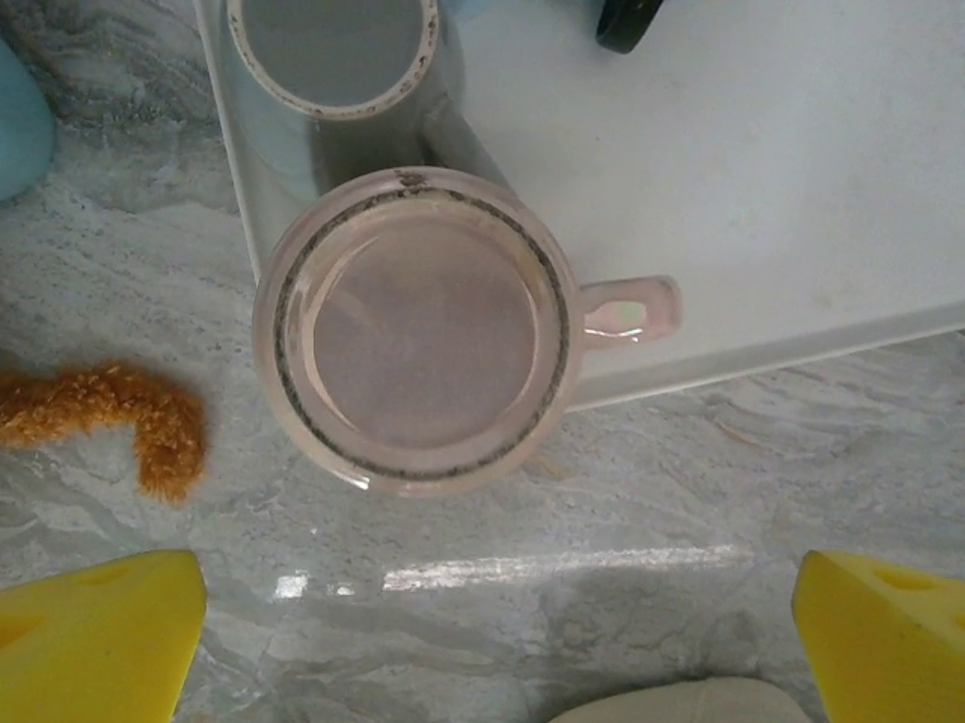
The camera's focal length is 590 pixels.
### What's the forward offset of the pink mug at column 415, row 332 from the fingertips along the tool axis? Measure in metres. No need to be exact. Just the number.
0.06

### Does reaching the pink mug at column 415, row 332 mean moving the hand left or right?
left

